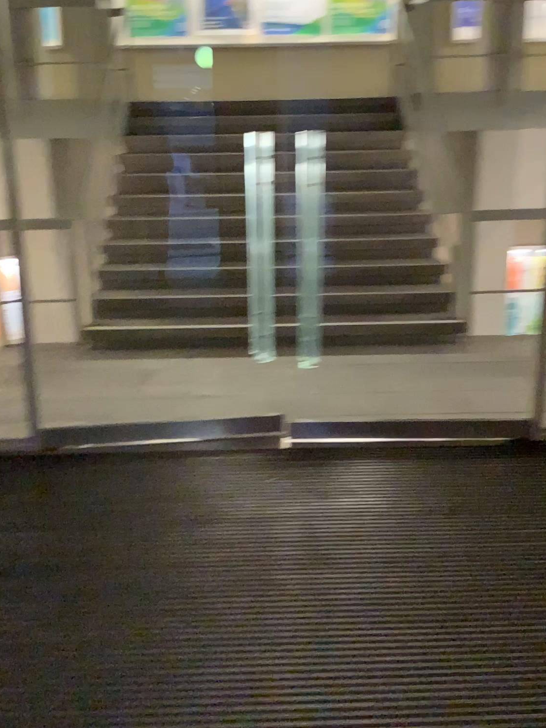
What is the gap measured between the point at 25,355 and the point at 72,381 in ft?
2.74

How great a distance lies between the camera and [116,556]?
2959mm

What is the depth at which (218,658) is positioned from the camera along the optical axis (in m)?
2.41

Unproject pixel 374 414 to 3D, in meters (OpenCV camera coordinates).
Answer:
(0.56, 0.27, 4.26)

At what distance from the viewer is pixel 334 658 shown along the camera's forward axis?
2.41 meters

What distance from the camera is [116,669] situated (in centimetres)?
236

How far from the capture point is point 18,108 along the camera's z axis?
346cm

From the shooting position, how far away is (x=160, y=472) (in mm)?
3704

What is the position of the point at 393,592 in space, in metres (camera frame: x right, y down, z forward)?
(0.41, 0.79, 2.73)

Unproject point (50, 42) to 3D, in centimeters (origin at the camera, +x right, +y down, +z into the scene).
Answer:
(-101, -146, 343)

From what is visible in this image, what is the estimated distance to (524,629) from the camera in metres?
2.53

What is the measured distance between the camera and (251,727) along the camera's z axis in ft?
7.02

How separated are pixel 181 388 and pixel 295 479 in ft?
4.34

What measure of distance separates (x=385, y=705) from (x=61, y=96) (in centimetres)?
288

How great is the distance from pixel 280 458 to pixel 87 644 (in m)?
1.57

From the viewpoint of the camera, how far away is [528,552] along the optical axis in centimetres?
296

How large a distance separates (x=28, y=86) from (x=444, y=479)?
8.55 feet
